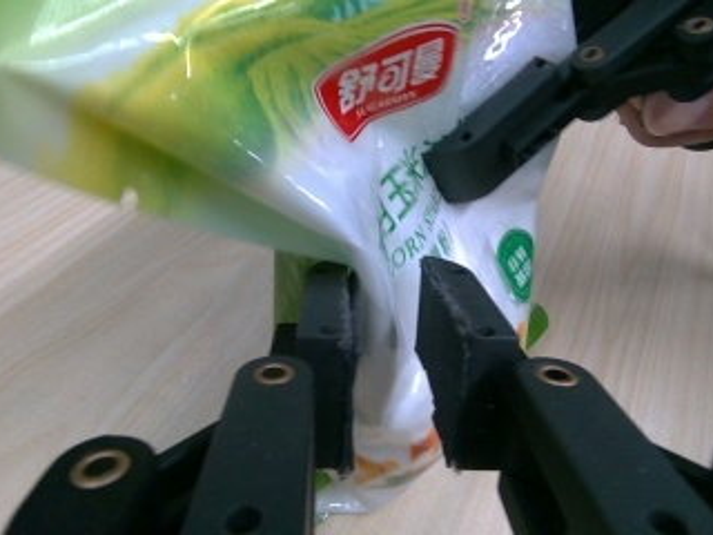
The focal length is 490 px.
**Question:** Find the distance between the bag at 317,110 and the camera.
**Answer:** 9 cm

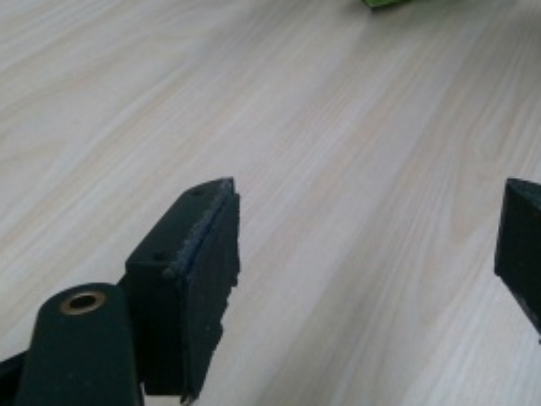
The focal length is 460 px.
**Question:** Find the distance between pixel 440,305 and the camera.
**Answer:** 17 cm

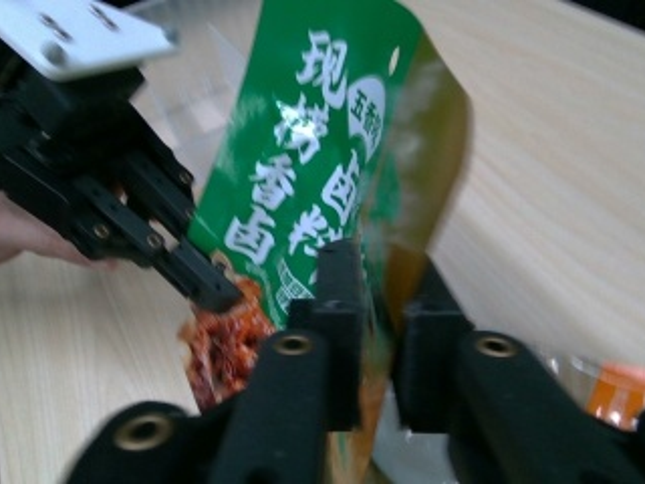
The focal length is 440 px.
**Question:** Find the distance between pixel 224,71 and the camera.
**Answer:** 43 cm

